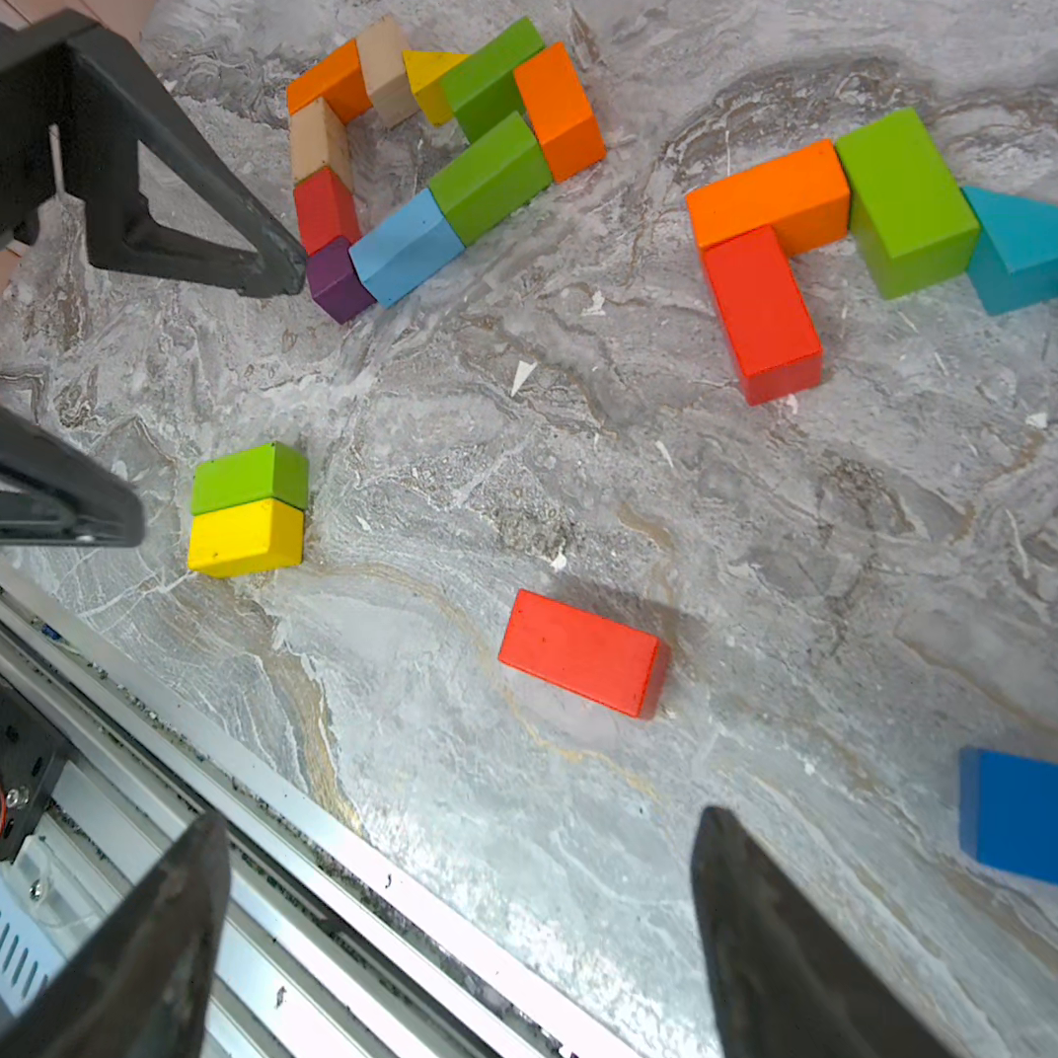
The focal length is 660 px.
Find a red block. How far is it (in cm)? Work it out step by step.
Location: (566, 646)
Edges: (507, 627), (660, 682)
Size in pixels = √((660 − 507)² + (682 − 627)²) = 163 px
True size ≈ 6.3 cm
Distance from the camera = focal length × true size ÷ size in pixels = 660 × 6.3 ÷ 163 = 25.5 cm
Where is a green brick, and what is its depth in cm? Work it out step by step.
Location: (914, 223)
Edges: (867, 126), (940, 281)
Size in pixels = √((940 − 867)² + (281 − 126)²) = 171 px
True size ≈ 6.6 cm
Distance from the camera = focal length × true size ÷ size in pixels = 660 × 6.6 ÷ 171 = 25.5 cm
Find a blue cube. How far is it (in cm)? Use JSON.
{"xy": [1032, 807], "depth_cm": 18.9}
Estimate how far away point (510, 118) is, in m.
0.361
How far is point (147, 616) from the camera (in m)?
0.408
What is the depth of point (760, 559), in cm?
26.8
